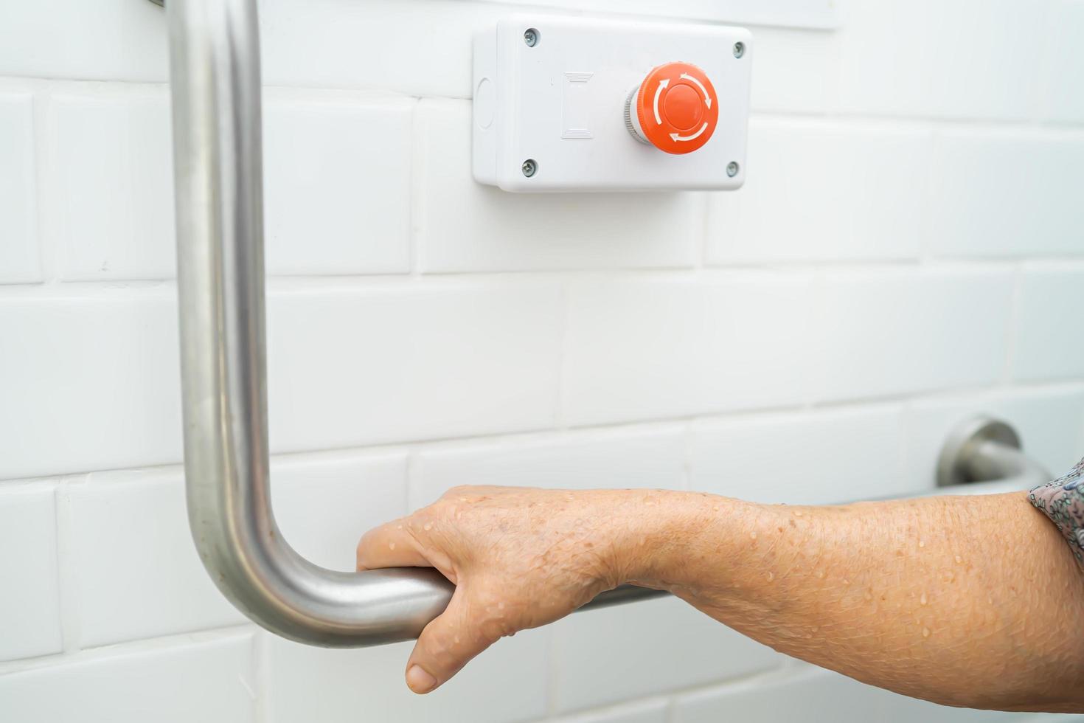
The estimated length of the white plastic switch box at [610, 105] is 13 centimetres.
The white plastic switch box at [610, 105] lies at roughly 71 centimetres from the camera.
